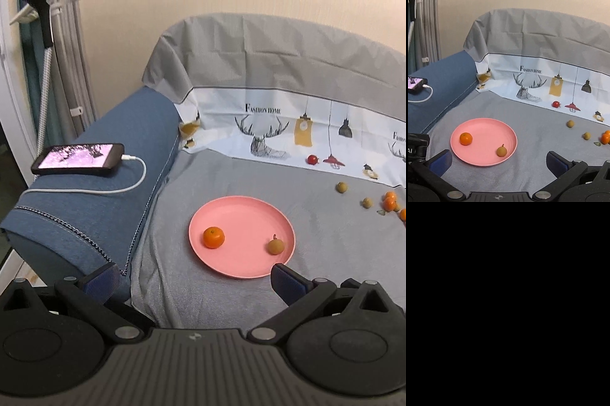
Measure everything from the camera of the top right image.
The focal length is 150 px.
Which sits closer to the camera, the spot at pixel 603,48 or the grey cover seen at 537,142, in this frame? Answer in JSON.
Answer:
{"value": "grey cover seen at 537,142"}
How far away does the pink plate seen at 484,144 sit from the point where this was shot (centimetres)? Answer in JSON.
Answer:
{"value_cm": 43.0}
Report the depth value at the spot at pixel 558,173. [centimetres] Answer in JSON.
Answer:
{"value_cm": 10.3}
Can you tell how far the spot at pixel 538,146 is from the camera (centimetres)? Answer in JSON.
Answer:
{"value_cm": 44.9}
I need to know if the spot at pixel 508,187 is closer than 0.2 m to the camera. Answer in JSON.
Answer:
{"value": false}
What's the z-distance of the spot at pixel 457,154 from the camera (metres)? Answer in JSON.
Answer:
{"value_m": 0.380}
